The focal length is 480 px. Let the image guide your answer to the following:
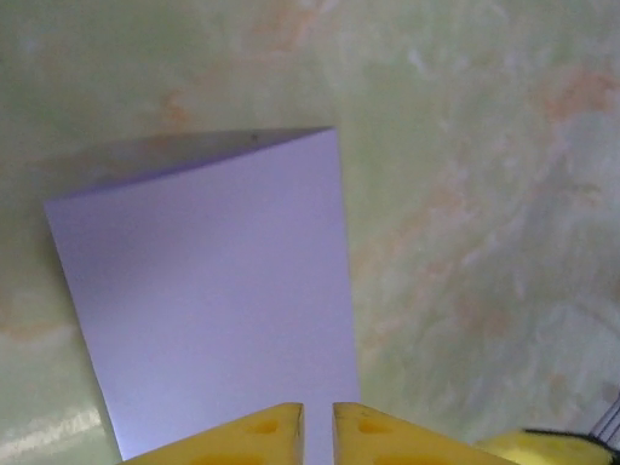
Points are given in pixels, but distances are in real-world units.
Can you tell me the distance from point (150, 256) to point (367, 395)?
124 millimetres

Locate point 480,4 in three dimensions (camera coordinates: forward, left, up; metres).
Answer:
(0.216, -0.077, 0.103)

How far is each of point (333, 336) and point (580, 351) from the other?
338mm

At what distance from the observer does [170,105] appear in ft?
0.41

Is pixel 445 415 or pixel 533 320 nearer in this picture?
pixel 445 415

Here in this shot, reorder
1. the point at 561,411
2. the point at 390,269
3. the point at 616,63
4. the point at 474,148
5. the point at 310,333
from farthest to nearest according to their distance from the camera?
the point at 561,411 > the point at 616,63 > the point at 474,148 > the point at 390,269 > the point at 310,333

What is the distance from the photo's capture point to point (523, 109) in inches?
10.36

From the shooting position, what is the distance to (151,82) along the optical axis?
122mm

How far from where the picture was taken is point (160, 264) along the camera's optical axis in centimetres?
13.2

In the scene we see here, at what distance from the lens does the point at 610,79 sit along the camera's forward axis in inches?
13.71

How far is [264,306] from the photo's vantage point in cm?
15.9

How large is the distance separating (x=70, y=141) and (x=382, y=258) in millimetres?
127

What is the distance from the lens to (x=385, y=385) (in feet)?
0.71

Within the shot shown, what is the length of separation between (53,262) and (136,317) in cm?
2.7

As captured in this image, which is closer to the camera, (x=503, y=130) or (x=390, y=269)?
(x=390, y=269)

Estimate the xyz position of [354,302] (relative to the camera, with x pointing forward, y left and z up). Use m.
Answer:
(0.191, -0.018, -0.028)

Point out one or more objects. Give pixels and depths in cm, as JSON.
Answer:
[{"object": "paper", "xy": [210, 283], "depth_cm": 14.3}]

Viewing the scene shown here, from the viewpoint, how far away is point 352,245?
0.18 metres
